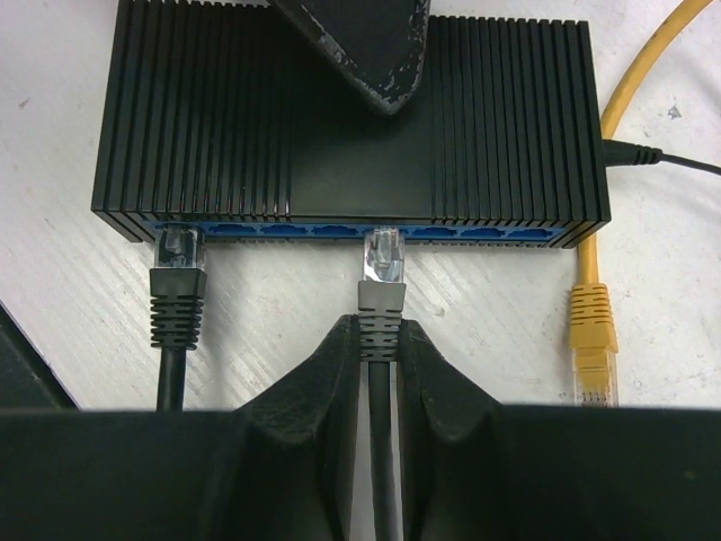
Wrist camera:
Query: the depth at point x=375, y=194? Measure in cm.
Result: 13.2 cm
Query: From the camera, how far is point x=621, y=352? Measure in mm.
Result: 159 mm
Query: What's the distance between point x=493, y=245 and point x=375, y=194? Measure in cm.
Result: 4.8 cm
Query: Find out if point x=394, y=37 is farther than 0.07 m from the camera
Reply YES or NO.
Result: YES
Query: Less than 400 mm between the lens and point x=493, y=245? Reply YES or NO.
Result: YES
